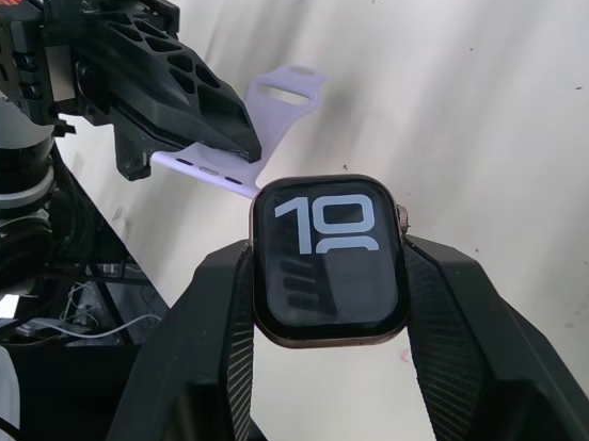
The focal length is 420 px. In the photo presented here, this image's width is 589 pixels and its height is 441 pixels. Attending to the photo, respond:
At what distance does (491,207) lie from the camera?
0.152m

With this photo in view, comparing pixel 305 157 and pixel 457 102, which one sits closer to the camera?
pixel 457 102

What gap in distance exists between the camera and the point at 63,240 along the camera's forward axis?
1.108 ft

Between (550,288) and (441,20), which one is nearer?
(550,288)

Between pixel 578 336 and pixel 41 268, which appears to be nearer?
pixel 578 336

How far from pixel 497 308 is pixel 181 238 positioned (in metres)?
0.268

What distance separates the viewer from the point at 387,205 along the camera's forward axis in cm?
9.8

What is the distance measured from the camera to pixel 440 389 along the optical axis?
0.249 ft

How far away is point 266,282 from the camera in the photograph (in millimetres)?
92

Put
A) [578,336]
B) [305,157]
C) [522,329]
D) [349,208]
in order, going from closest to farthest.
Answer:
[522,329], [349,208], [578,336], [305,157]

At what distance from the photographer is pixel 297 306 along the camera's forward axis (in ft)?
0.294

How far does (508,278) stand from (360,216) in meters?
0.078

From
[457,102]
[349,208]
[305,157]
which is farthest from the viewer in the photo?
[305,157]

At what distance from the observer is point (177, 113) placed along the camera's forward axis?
128 millimetres

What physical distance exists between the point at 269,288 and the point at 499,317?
45 mm

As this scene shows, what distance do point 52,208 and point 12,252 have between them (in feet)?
0.140

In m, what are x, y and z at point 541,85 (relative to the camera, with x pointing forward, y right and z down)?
(0.145, 0.087, -0.047)

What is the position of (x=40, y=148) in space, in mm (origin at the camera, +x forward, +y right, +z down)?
(261, -164, -46)

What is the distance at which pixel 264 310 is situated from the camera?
0.296ft

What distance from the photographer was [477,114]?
16.1 centimetres

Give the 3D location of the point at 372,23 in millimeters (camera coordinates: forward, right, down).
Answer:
(206, 39, -99)

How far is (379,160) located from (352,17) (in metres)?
0.084

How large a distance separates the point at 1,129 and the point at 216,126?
17.8 centimetres
